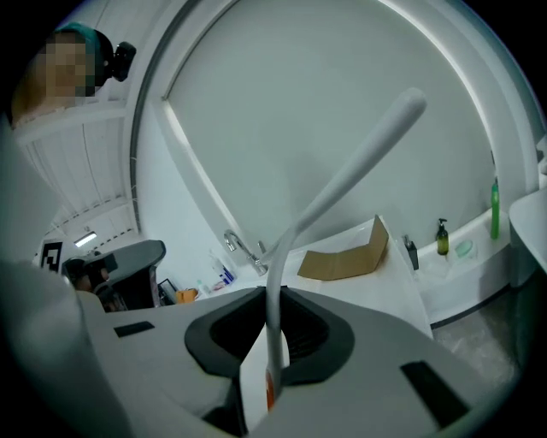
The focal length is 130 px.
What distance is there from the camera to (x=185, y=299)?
137.5cm

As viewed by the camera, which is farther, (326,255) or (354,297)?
(326,255)

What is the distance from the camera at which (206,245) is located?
0.85m

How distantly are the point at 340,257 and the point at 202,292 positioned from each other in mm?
788

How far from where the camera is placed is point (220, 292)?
26.47 inches

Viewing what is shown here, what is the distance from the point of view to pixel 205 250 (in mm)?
891

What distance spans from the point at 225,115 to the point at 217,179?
40.4 centimetres

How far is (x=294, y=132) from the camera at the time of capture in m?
0.50

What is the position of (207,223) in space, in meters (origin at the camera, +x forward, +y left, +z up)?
(0.744, 0.411, -0.019)

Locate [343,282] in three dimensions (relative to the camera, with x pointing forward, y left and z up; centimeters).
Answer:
(28.3, -17.3, -15.6)

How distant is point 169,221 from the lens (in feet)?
3.54

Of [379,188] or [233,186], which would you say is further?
[233,186]

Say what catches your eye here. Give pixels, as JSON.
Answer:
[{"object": "squeegee blade", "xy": [355, 166]}]

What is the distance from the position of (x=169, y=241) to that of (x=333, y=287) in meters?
1.76

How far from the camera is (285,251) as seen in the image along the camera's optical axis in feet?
0.35

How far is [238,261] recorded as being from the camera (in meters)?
0.79

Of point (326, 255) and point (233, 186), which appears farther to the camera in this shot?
point (233, 186)

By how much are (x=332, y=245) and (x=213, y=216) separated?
0.70 metres
